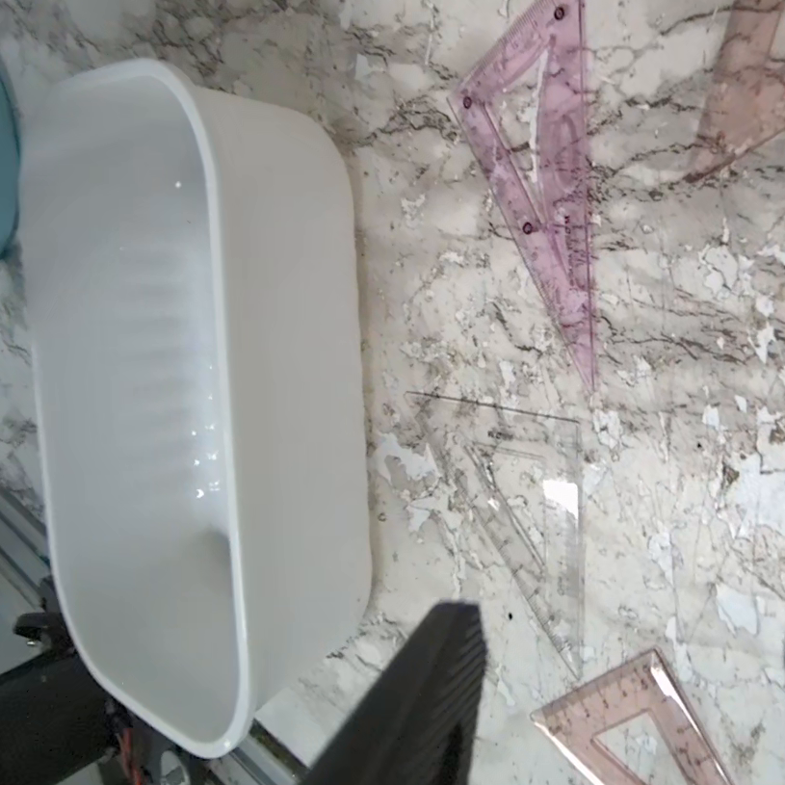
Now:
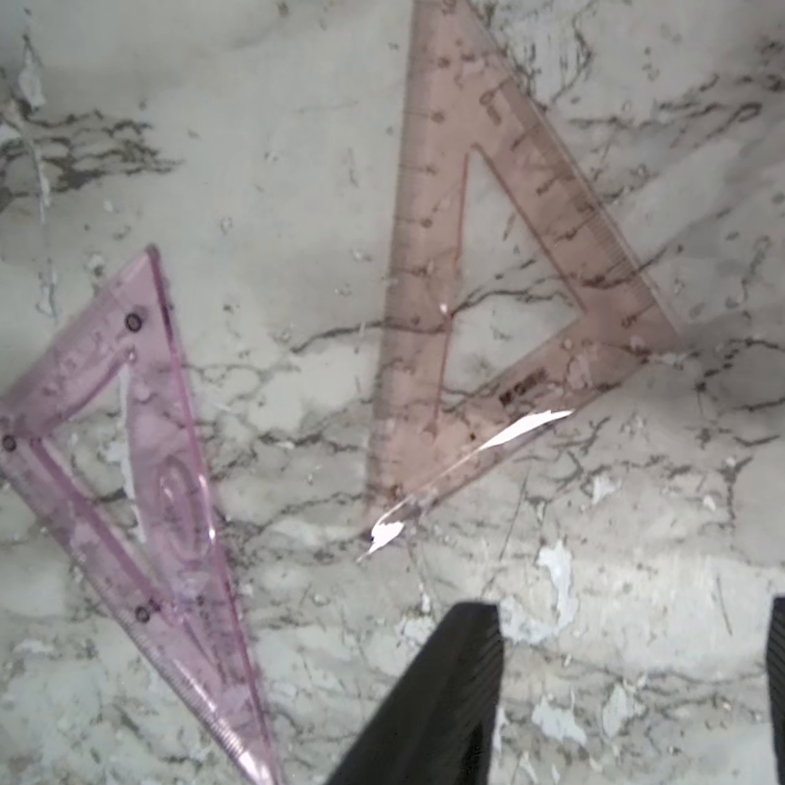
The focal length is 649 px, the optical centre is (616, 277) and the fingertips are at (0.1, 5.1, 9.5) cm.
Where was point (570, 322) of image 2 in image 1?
out of view
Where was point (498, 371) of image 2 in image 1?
out of view
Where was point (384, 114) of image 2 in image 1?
out of view
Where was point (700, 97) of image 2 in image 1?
out of view
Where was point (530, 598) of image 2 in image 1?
out of view
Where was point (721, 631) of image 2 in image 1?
out of view
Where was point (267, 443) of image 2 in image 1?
[630, 105]
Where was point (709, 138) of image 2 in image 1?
out of view
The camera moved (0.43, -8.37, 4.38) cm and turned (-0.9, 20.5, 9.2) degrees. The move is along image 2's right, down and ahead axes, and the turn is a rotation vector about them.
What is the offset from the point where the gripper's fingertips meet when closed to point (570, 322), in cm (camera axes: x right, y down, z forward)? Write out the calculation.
Same point in image 1: out of view, so can't triangulate
Depth ≈ 13.2 cm
Right of the camera = (x - centre x) × depth / focal length = (570 - 616) × 13.2 / 649 = -0.9 cm
Down from the camera = (y - centre y) × depth / focal length = (322 - 277) × 13.2 / 649 = 0.9 cm
Offset = (right, down, depth) - fingertips = (-0.9, 0.9, 13.2) - (0.1, 5.1, 9.5) = (-1.0, -4.2, 3.7) cm
Between the fingers? no
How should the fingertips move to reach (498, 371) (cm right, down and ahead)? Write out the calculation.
Same point in image 1: out of view, so can't triangulate
Depth ≈ 13.7 cm
Right of the camera = (x - centre x) × depth / focal length = (498 - 616) × 13.7 / 649 = -2.5 cm
Down from the camera = (y - centre y) × depth / focal length = (371 - 277) × 13.7 / 649 = 2.0 cm
Offset = (right, down, depth) - fingertips = (-2.5, 2.0, 13.7) - (0.1, 5.1, 9.5) = (-2.6, -3.1, 4.2) cm
Between the fingers? no
